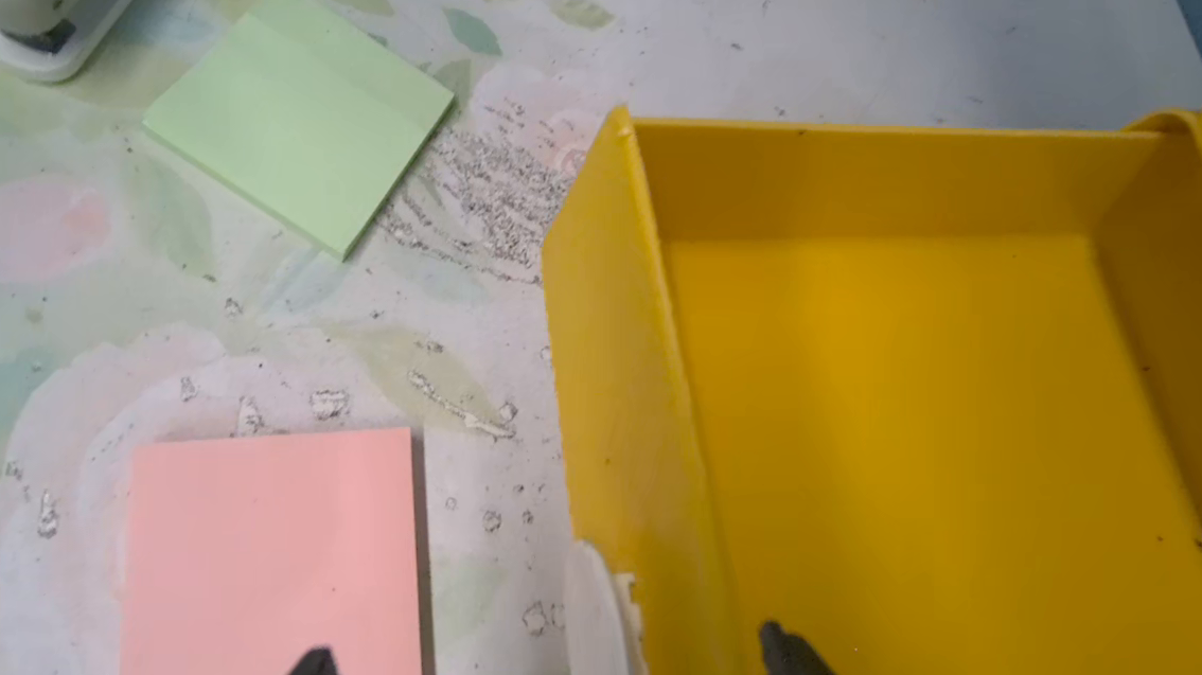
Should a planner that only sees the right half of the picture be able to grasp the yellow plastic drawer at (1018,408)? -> yes
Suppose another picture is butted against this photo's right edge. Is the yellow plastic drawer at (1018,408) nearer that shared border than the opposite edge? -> yes
